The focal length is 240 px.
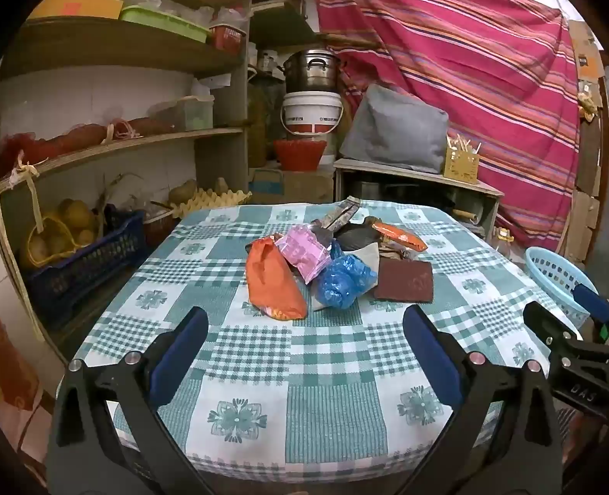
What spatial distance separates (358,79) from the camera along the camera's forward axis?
1.066 metres

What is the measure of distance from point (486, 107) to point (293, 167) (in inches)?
45.18

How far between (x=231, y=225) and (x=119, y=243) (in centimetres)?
27.1

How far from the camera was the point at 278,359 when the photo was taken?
0.214m

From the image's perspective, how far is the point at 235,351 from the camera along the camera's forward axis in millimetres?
220

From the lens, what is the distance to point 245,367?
203 millimetres

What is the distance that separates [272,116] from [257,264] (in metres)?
1.078

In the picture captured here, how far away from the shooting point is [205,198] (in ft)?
2.796

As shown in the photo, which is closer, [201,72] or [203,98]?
[203,98]

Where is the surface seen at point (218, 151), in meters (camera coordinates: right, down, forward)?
(-0.357, -0.397, 0.889)

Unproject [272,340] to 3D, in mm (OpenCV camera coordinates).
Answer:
(-33, 98, 236)

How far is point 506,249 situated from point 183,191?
162.1 centimetres

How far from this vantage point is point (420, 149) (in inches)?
34.05

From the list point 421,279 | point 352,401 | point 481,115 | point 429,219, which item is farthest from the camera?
point 481,115

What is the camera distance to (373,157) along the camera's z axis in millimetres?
1030

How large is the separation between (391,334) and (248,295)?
18.4 cm

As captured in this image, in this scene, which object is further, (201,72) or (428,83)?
(428,83)

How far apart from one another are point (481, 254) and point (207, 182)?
102.3 centimetres

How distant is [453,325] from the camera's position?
0.240m

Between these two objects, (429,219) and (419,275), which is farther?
(429,219)

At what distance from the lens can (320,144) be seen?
2.991 feet

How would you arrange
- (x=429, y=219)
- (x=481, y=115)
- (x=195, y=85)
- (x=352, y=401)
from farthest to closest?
(x=481, y=115) > (x=195, y=85) > (x=429, y=219) > (x=352, y=401)

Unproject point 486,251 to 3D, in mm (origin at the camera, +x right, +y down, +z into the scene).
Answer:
(386, 10, 397)
